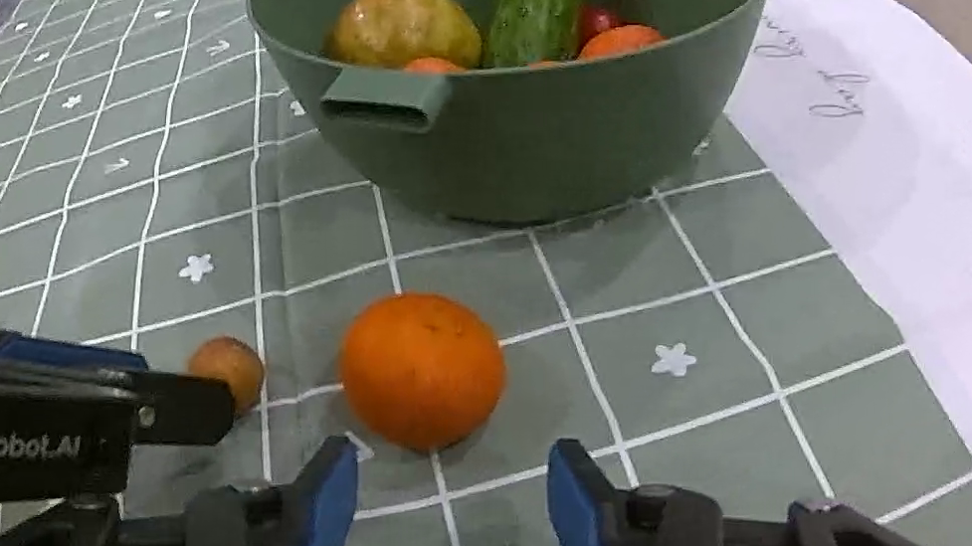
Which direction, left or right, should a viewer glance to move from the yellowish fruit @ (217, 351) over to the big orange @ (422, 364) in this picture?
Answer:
Right
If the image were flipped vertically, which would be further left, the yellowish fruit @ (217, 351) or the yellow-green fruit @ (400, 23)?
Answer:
The yellowish fruit
